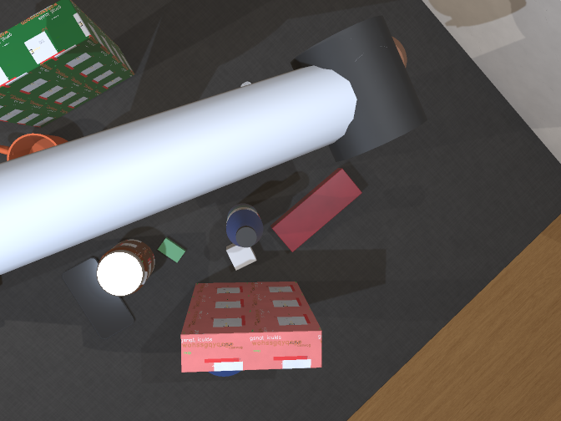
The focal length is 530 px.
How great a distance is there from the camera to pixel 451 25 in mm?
968

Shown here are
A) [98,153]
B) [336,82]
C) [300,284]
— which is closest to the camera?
[98,153]

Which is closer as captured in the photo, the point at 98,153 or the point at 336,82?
the point at 98,153

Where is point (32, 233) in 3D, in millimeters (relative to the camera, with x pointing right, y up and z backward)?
(-160, -15, -341)

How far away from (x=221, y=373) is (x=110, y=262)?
0.954 ft

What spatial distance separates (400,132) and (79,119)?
0.689 m

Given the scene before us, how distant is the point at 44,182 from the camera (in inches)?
13.48

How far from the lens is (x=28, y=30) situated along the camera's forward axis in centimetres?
64.7

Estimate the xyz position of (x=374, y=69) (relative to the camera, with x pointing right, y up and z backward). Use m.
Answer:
(0.078, 0.117, -0.438)

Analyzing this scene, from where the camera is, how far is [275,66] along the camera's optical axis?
0.970 meters

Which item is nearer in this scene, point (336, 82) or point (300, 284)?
point (336, 82)

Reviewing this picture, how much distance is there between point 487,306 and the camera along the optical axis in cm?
204.3

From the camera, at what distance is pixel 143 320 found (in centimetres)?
99.3

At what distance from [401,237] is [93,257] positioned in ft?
1.907

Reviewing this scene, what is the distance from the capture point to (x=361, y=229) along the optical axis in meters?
1.014

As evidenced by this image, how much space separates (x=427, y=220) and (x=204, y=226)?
427 mm

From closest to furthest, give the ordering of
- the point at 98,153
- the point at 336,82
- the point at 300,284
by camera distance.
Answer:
the point at 98,153, the point at 336,82, the point at 300,284

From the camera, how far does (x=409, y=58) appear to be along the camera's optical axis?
39.01 inches

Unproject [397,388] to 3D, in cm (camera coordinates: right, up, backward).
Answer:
(45.4, -69.0, -204.2)

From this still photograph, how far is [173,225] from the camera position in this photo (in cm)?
98.1

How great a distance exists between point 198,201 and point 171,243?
9.1 cm

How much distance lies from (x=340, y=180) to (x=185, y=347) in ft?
1.374
